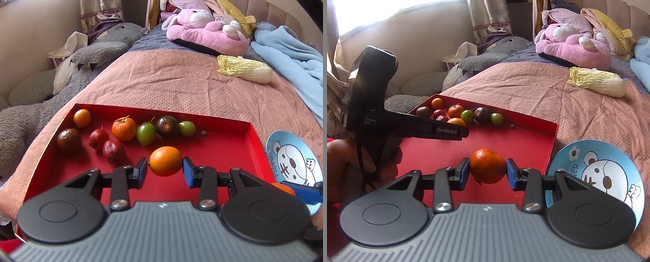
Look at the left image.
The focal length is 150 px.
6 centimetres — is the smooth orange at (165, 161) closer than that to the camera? no
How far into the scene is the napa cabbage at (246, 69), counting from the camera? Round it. 42 centimetres
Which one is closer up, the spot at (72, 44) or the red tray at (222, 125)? the red tray at (222, 125)
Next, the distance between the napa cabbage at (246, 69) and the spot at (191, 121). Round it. 33 centimetres
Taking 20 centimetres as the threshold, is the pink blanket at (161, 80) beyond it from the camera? yes
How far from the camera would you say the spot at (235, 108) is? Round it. 33 centimetres
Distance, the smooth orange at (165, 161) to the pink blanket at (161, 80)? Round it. 27 centimetres
